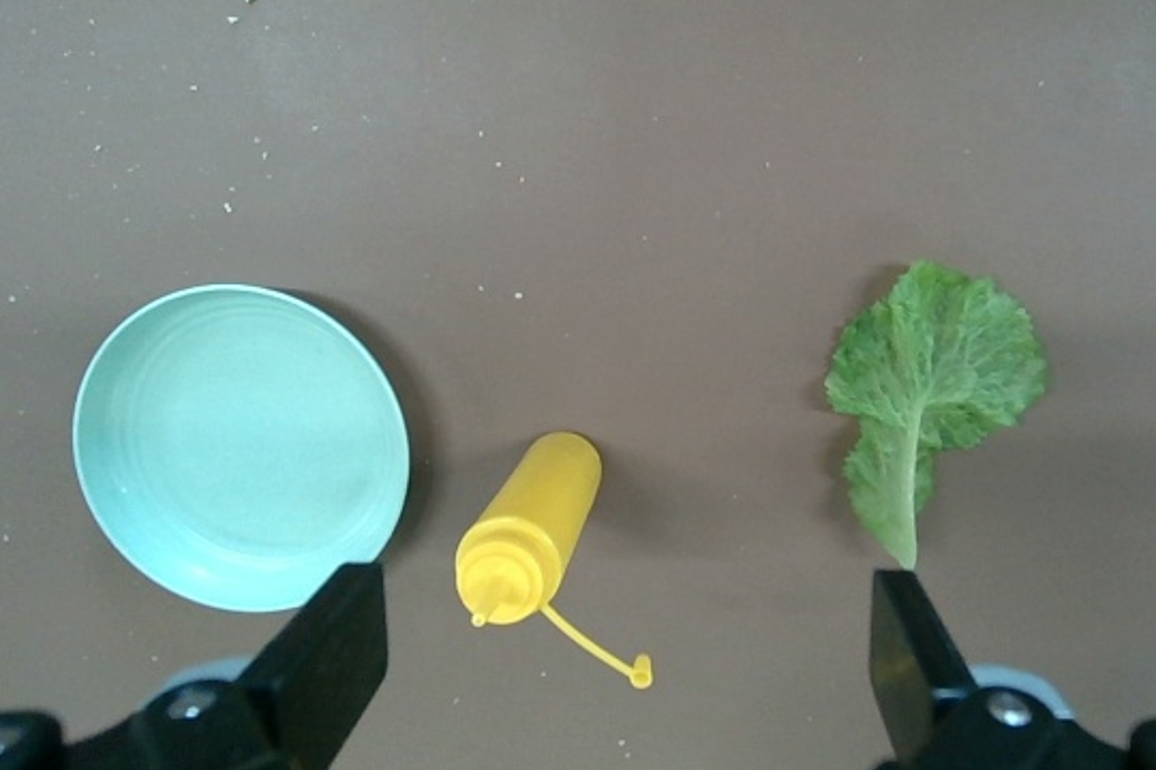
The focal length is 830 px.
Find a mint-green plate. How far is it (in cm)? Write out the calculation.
Position in the image: (240, 441)
Opposite edges: (103, 530), (373, 361)
Size in the image = √((373 − 103)² + (530 − 361)²) = 319 px
Real size ≈ 19.3 cm
Depth = focal length × real size ÷ size in the image = 830 × 19.3 ÷ 319 = 50.2 cm
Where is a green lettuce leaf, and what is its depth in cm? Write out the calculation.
Position in the image: (938, 366)
Opposite edges: (850, 484), (997, 289)
Size in the image = √((997 − 850)² + (484 − 289)²) = 244 px
Real size ≈ 14.1 cm
Depth = focal length × real size ÷ size in the image = 830 × 14.1 ÷ 244 = 48.0 cm
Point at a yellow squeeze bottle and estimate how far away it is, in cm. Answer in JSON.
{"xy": [516, 550], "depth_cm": 35.4}
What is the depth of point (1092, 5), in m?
0.459
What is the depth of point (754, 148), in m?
0.475
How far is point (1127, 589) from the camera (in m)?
0.506
